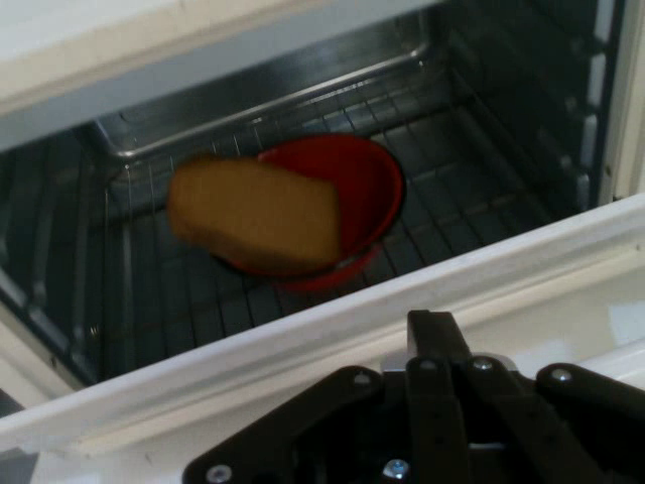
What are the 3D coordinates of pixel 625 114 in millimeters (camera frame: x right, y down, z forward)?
(171, -72, 348)

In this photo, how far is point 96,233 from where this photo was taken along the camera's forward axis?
0.54 meters

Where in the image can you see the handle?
(301, 349)

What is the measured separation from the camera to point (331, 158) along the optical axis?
0.49 meters

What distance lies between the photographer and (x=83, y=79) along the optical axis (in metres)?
0.26

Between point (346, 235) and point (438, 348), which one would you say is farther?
point (346, 235)

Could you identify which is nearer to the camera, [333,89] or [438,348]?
[438,348]

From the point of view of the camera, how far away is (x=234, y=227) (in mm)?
429

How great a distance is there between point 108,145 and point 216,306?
0.23 meters

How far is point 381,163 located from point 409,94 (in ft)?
0.64

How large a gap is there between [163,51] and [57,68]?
0.04m

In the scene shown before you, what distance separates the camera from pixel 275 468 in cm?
10.5

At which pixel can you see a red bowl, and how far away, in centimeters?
[371, 187], 47.0 centimeters

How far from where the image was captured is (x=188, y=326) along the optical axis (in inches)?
19.08

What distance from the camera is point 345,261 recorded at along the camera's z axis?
1.406ft

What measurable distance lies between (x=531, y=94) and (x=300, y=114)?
0.26 meters

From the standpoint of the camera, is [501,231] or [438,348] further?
[501,231]

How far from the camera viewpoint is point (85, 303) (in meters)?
0.46

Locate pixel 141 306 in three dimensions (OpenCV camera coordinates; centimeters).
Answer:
(-15.1, 5.4, 50.8)
